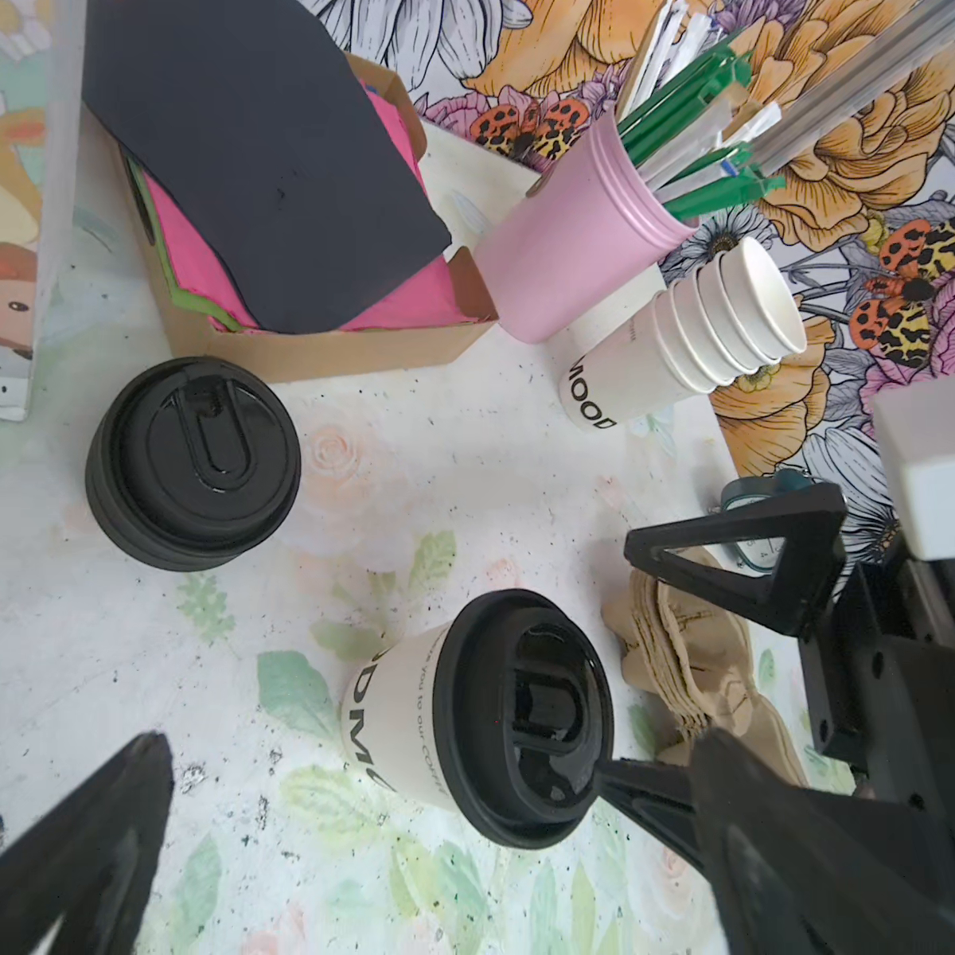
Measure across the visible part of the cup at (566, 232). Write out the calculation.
Physical size ≈ 9.6 cm
Edges: (536, 189), (610, 294)
Size in the image = √((610 − 536)² + (294 − 189)²) = 128 px
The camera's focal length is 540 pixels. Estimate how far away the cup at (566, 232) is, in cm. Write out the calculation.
Depth = focal length × physical size / size in the image = 540 × 9.6 / 128 = 40.5 cm
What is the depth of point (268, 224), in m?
0.280
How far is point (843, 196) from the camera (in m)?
0.671
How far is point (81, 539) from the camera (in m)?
0.231
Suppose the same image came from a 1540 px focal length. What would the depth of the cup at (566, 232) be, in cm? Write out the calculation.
Depth = focal length × physical size / size in the image = 1540 × 9.6 / 128 = 115.5 cm
